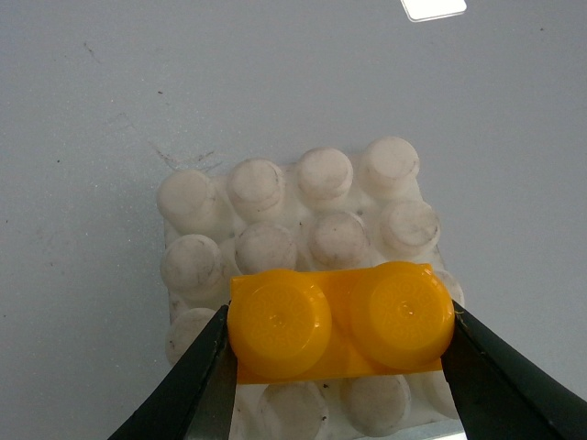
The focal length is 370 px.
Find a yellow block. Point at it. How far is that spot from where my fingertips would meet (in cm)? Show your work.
Where the fingertips would meet: at (325, 302), depth ≈ 10.2 cm
Yellow block: at (382, 320), depth ≈ 8.5 cm
Forward = object depth − fingertip depth = 8.5 − 10.2 = -1.7 cm
Right of the fingertips ≈ 1.2 cm
Down from the fingertips ≈ 0.1 cm
Distance = √(forward² + right² + down²) = √((-1.7)² + 1.2² + 0.1²) = 2.1 cm
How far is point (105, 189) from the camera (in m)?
0.19
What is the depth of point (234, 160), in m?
0.19
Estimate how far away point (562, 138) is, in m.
0.19
